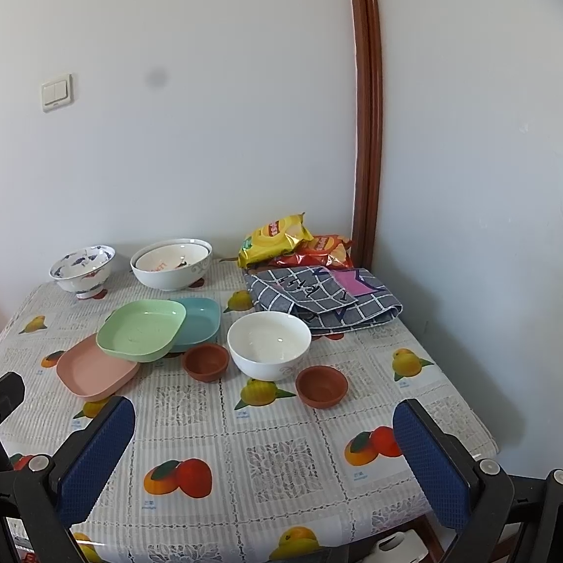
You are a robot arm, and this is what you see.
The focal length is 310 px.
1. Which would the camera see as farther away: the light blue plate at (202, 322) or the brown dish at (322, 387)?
the light blue plate
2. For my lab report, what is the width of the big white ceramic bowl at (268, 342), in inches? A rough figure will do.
5 in
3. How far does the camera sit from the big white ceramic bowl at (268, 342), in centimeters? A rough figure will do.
48 cm
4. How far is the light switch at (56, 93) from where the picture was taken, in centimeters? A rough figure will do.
46 cm
